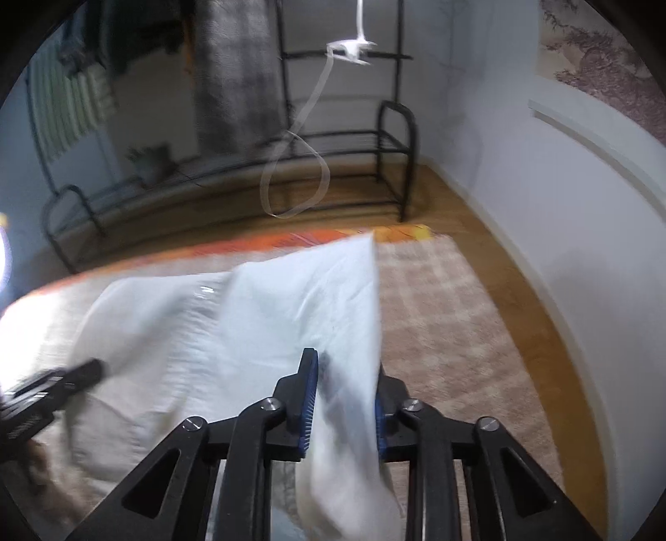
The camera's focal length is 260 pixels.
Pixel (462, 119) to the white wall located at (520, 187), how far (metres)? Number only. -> 0.448
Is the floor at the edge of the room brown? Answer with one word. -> Yes
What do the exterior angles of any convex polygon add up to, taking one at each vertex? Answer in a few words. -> 360 degrees
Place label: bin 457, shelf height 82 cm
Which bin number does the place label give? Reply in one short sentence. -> The label gives bin 457.
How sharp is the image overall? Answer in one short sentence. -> The image is rather soft and hazy, with blur in many areas.
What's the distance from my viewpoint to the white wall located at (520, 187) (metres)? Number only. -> 0.636
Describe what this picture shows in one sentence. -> A black gripper holds up a piece of white cloth over a checked brown-and-white fabric surface, with a black metal rack and hanging cloths in the background.
